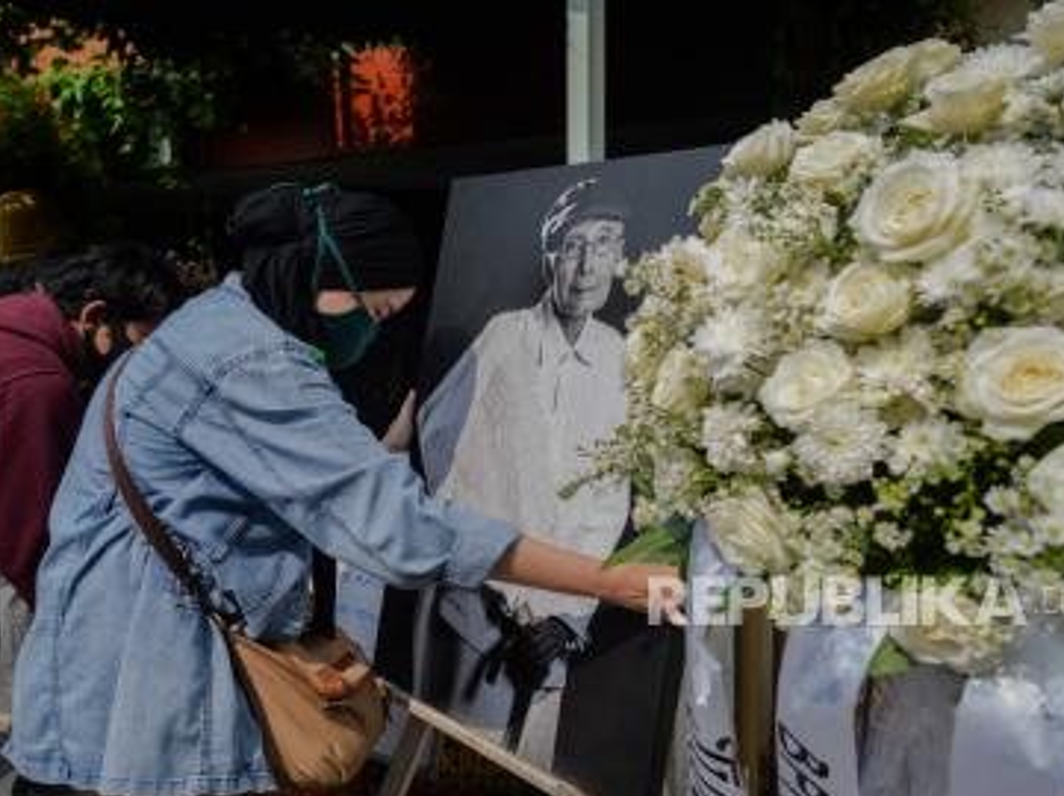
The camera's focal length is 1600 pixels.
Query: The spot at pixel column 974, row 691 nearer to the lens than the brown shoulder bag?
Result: Yes
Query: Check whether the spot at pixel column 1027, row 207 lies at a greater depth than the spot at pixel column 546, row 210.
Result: No
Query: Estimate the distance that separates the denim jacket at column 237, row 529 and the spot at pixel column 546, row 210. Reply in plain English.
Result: Around 68 centimeters.
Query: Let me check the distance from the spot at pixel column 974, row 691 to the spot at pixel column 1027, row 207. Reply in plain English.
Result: 46 centimeters
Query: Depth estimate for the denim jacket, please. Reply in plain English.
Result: Close to 215 centimeters.
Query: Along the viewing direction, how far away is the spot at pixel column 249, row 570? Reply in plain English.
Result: 217 centimeters or so.
